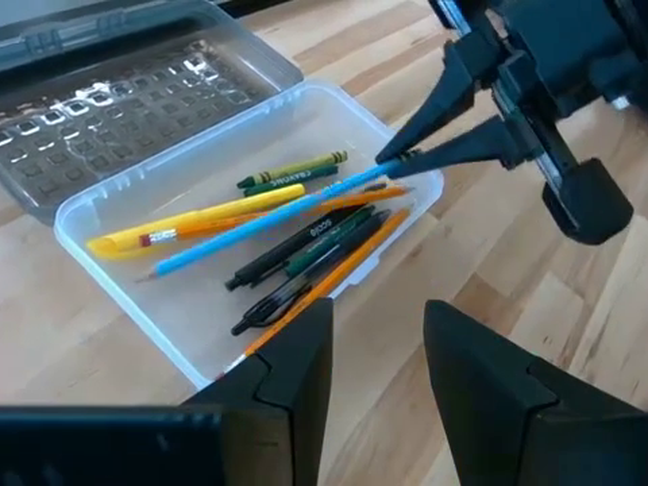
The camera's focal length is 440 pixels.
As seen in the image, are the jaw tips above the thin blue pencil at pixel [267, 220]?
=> no
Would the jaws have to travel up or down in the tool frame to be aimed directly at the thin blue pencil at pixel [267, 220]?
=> down
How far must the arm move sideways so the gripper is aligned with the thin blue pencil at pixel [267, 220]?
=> 5.8 cm left
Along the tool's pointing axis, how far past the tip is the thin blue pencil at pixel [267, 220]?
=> ~16.1 cm
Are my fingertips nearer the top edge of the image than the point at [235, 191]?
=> no
